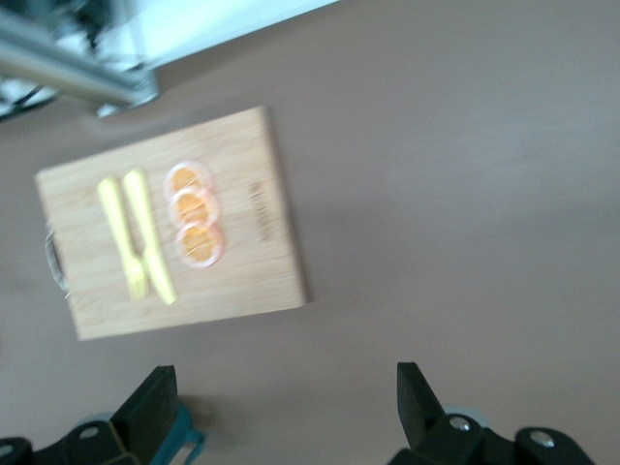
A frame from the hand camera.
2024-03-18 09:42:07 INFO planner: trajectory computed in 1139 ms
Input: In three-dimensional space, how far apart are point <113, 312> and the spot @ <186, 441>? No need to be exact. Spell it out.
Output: eight inches
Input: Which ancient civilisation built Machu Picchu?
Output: The Inca
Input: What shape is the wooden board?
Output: The wooden board is rectangular.
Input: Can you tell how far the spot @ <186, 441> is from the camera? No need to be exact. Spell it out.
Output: nineteen inches
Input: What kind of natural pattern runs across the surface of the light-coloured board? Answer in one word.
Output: Grain
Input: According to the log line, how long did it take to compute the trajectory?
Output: 1139 ms
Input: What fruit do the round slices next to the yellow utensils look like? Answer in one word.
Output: Orange
